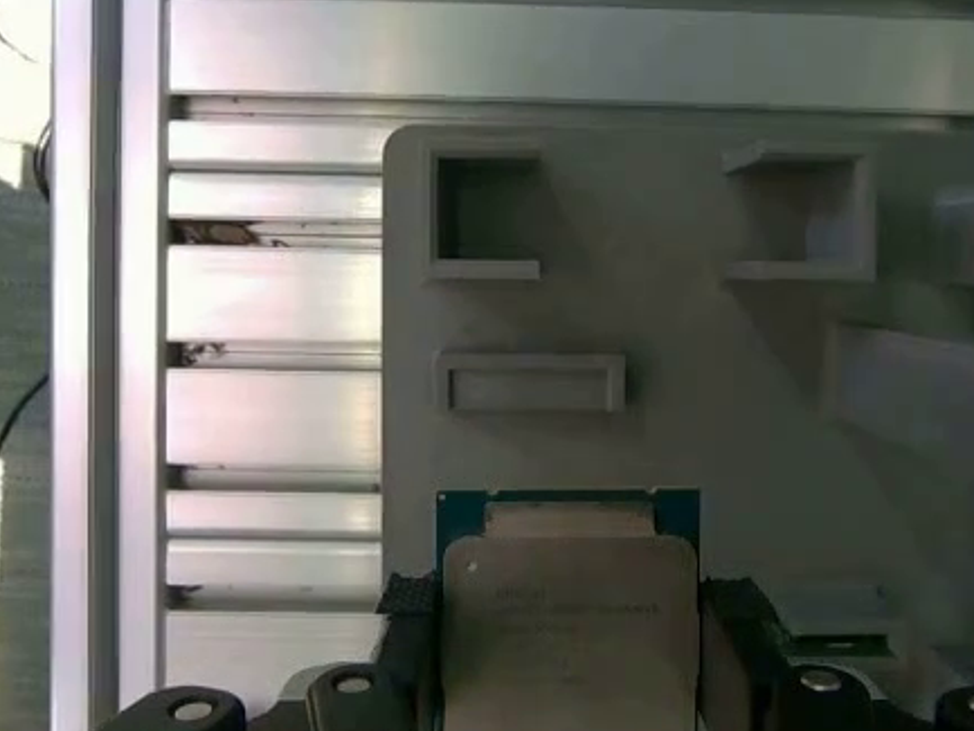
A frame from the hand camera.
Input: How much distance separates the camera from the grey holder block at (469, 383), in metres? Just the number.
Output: 0.272
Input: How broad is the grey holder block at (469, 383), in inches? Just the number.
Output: 0.7
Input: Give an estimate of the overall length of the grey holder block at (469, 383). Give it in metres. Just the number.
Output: 0.057
